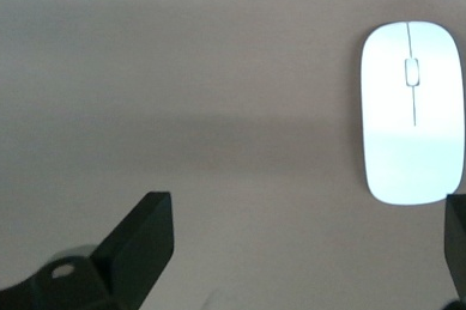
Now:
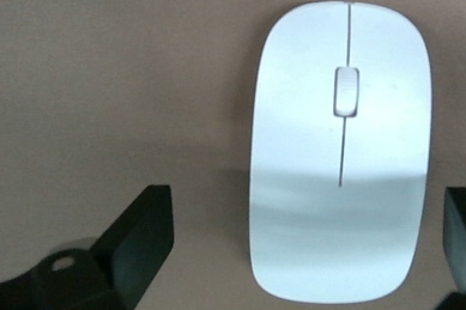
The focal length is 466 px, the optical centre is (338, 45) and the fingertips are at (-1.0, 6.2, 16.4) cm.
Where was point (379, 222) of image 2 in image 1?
[438, 145]
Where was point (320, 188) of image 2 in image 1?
[403, 129]
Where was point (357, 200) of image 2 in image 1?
[425, 135]
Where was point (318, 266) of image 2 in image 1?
[407, 176]
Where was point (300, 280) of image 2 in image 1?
[398, 186]
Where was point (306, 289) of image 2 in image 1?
[401, 195]
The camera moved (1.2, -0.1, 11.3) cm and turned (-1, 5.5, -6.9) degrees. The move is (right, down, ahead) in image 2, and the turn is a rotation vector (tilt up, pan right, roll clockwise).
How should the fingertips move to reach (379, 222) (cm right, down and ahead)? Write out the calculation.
Match in image 1: (438, 145)
Lens distortion: small
Corrected for the turn = (438, 145) rotated by (1, -5.5, 6.9) degrees = (380, 144)
Disparity in y = 144 − 222 = -78 px
Pixels from centre = 144 − 45 = 99 px
Depth = (focal length × move down − pixels from centre × move ahead) ÷ disparity = (466 × (-0.1) − 99 × 11.3) ÷ (-78) = (-46.6 − 1118.7) ÷ (-78) = -1165.3 ÷ (-78) = 14.9 cm
Right of the camera = (x − centre x) × depth ÷ focal length = (379 − 338) × 14.9 ÷ 466 = 1.3 cm
Down from the camera = (y − centre y) × depth ÷ focal length = (222 − 45) × 14.9 ÷ 466 = 5.7 cm
Offset = (right, down, depth) − fingertips = (1.3, 5.7, 14.9) − (-1.0, 6.2, 16.4) = (2.3, -0.5, -1.5) cm
Between the fingers? maybe
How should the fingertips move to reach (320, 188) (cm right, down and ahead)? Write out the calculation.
Match in image 1: (403, 129)
Lens distortion: small
Corrected for the turn = (403, 129) rotated by (1, -5.5, 6.9) degrees = (348, 124)
Disparity in y = 124 − 188 = -64 px
Pixels from centre = 124 − 45 = 79 px
Depth = (focal length × move down − pixels from centre × move ahead) ÷ disparity = (466 × (-0.1) − 79 × 11.3) ÷ (-64) = (-46.6 − 892.7) ÷ (-64) = -939.3 ÷ (-64) = 14.7 cm
Right of the camera = (x − centre x) × depth ÷ focal length = (320 − 338) × 14.7 ÷ 466 = -0.6 cm
Down from the camera = (y − centre y) × depth ÷ focal length = (188 − 45) × 14.7 ÷ 466 = 4.5 cm
Offset = (right, down, depth) − fingertips = (-0.6, 4.5, 14.7) − (-1.0, 6.2, 16.4) = (0.4, -1.7, -1.7) cm
Between the fingers? no
